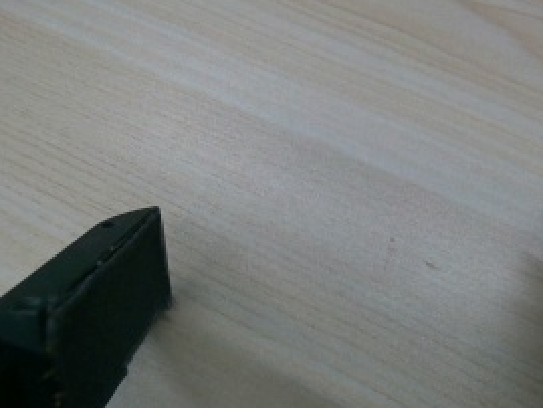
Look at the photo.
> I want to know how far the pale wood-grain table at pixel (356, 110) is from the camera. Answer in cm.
about 12.1 centimetres
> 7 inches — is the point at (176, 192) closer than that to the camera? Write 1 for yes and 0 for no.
1
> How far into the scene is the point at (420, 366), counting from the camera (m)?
about 0.090 metres
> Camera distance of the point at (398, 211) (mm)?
about 106 millimetres
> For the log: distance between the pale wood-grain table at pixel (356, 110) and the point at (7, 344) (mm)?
about 94 millimetres
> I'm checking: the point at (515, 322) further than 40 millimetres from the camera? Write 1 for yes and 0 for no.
1
